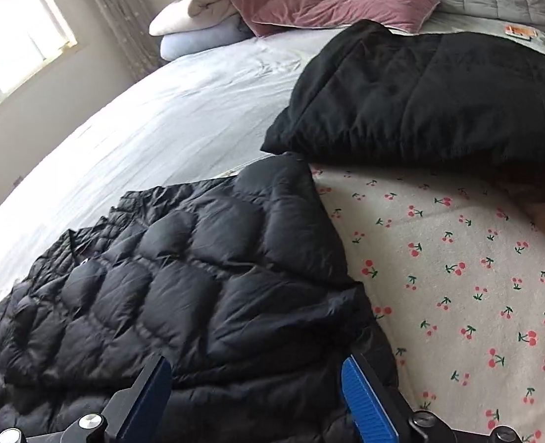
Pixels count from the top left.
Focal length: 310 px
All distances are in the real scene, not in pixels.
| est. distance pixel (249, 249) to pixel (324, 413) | 13.7 cm |
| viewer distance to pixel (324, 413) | 16.1 cm |
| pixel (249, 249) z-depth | 24.5 cm |
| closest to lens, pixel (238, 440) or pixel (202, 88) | pixel (238, 440) |
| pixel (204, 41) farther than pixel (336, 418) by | 113.2 cm |
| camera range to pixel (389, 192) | 30.8 cm |
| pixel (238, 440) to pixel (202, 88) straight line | 84.3 cm |
